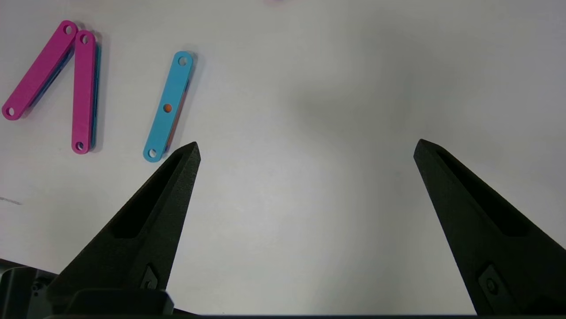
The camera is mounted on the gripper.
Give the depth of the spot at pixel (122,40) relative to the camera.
About 31 centimetres.
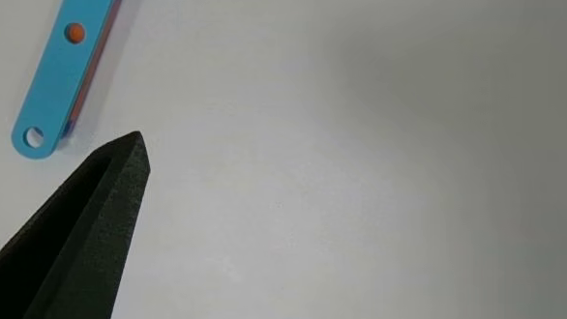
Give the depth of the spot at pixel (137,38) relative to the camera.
About 29 centimetres.
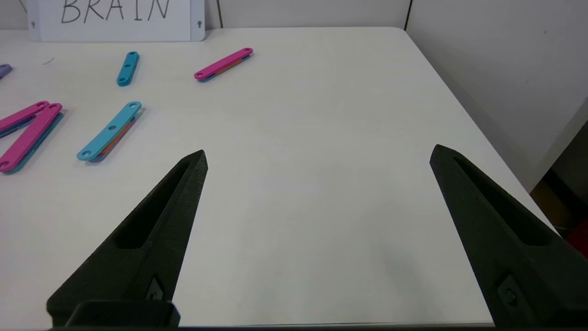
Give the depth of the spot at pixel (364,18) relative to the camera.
About 64 centimetres.
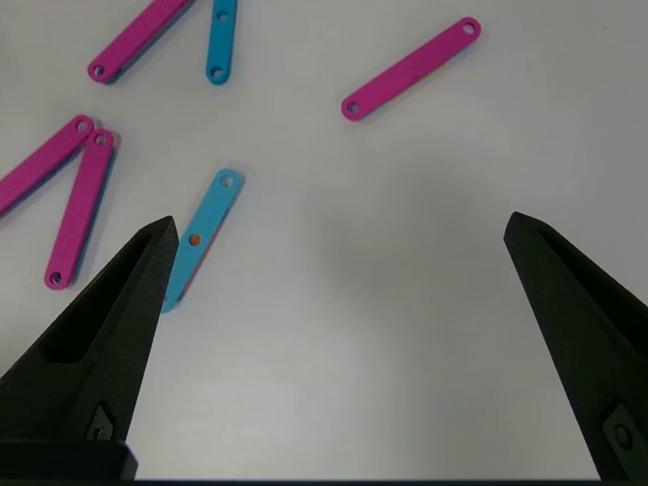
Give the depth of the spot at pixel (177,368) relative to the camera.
About 32 centimetres.
